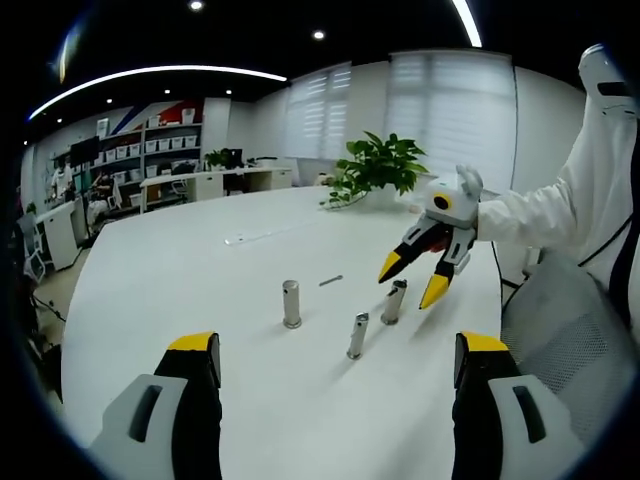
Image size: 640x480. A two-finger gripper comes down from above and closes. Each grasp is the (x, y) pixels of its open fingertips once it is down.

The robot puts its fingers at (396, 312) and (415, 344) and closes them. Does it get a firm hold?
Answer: No

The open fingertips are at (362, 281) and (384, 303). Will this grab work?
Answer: No

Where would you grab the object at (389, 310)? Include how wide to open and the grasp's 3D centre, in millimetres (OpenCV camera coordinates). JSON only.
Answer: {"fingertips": [[383, 292], [405, 311]], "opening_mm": 48, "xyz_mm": [86, 80, 279]}

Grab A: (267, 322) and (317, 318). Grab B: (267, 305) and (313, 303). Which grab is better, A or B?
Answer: B

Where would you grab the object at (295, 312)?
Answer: [[270, 305], [310, 302]]

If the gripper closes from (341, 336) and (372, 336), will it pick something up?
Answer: Yes

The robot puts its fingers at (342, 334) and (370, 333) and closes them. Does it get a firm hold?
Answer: Yes

